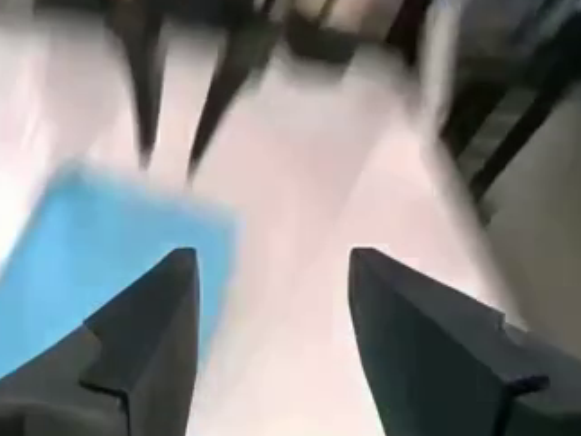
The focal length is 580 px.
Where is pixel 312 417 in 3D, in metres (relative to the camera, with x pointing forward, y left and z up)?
(0.379, -0.012, -0.125)

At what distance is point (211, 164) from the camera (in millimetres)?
483

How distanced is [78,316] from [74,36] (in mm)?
297

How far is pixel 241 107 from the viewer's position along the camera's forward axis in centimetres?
54.0

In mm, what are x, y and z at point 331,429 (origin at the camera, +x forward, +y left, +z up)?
(378, -24, -132)

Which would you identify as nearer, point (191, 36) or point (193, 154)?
point (193, 154)

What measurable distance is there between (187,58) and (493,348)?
53.2 cm

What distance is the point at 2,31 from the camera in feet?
1.659

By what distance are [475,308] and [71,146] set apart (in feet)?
1.393

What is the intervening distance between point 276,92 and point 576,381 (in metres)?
0.523

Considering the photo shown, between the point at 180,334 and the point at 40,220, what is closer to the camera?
the point at 180,334

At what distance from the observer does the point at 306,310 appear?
16.78 inches

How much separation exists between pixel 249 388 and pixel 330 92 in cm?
32.3

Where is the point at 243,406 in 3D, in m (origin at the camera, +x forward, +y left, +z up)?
(0.369, 0.031, -0.117)

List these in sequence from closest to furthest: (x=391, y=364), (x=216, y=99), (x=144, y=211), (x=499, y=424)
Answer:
(x=499, y=424)
(x=391, y=364)
(x=216, y=99)
(x=144, y=211)

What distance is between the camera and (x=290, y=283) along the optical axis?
0.436m

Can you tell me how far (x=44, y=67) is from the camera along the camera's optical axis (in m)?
0.494

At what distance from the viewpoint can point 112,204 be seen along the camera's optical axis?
0.428 metres

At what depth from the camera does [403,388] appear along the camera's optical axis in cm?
9.0

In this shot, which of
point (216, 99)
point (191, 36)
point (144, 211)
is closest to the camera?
point (216, 99)

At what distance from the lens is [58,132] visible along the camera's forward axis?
0.455m

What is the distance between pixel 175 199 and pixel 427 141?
0.267 m

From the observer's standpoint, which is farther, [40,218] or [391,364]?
[40,218]
